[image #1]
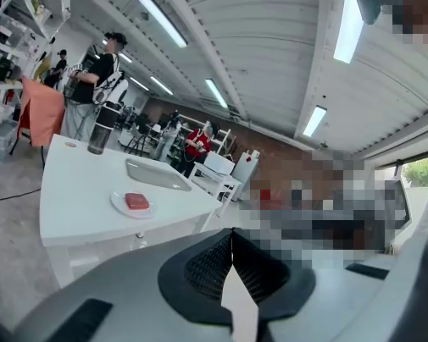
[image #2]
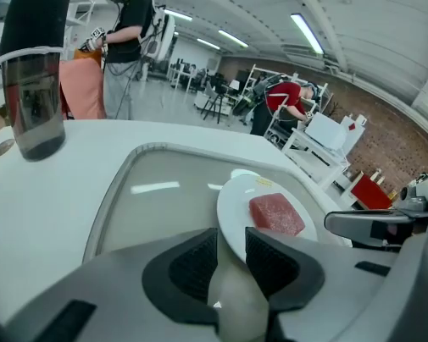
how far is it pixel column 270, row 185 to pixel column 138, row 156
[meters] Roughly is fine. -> 0.2
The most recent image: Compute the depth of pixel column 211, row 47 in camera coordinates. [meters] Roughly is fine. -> 4.1
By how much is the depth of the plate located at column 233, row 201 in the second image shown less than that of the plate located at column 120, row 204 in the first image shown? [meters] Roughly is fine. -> 0.2
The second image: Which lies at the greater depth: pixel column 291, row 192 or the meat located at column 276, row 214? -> pixel column 291, row 192
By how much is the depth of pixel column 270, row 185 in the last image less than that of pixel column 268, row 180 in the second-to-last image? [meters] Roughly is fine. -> 3.6
